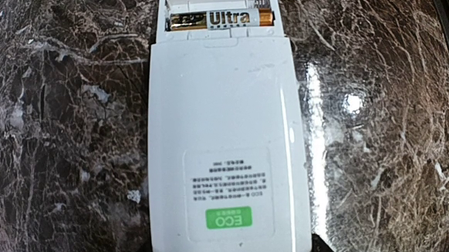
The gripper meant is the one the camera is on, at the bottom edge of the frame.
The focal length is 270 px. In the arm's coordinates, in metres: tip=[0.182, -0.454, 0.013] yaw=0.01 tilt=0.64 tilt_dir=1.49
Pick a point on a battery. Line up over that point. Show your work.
Battery: pixel (223, 19)
Going straight down, the gripper lands at: (234, 249)
Error right in the picture ≈ -0.004 m
Error up in the picture ≈ 0.090 m
Picture right, in the arm's axes = (cos(yaw), sin(yaw)) = (cos(0.01), sin(0.01)) = (1.000, 0.010)
Picture up, in the arm's axes = (-sin(yaw), cos(yaw)) = (-0.010, 1.000)
Move = error right × picture right + error up × picture up = -0.004 × (1.000, 0.010) + 0.090 × (-0.010, 1.000) = (-0.005, 0.090) m
Goal = tip + move = (0.182, -0.454) + (-0.005, 0.090) = (0.177, -0.364) m
Length of the move = √((-0.005)² + 0.090²) = 0.090 m
Lined up already (within 0.02 m)? 0.090 ≥ 0.02, so no
